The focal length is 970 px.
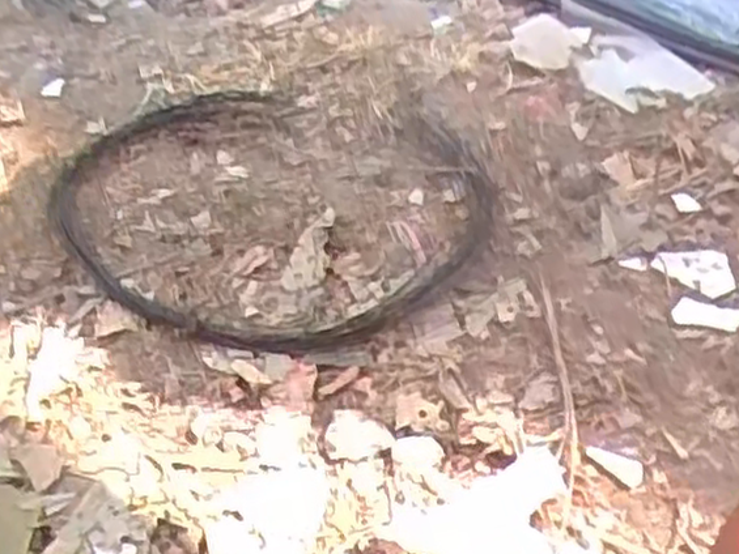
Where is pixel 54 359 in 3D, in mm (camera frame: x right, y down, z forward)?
(-247, 65, 764)

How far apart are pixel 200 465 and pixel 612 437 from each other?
302mm

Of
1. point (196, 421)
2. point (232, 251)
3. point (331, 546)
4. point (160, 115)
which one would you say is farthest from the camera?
point (160, 115)

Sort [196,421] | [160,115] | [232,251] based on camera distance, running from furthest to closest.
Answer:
[160,115]
[232,251]
[196,421]

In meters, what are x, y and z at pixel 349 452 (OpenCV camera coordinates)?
(-0.014, 0.128, 0.711)

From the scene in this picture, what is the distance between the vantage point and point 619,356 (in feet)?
2.514

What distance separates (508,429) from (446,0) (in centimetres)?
65.9

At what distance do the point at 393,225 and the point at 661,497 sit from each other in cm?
33.5

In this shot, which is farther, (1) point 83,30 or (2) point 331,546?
(1) point 83,30

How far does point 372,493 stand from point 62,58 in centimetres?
59.5

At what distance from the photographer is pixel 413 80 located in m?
1.061

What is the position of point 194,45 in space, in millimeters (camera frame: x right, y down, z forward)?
(-190, -251, 1054)

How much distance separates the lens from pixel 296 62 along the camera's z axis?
3.398 ft

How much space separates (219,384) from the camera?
2.505 feet

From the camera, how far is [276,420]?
0.735 metres

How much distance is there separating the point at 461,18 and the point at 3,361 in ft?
2.253

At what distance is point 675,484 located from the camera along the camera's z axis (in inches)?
26.85

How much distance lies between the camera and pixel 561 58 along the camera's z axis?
3.598ft

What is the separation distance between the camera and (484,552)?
0.642m

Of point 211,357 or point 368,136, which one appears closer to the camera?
point 211,357

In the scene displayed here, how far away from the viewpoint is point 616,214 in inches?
35.42

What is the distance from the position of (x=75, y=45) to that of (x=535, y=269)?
541 millimetres
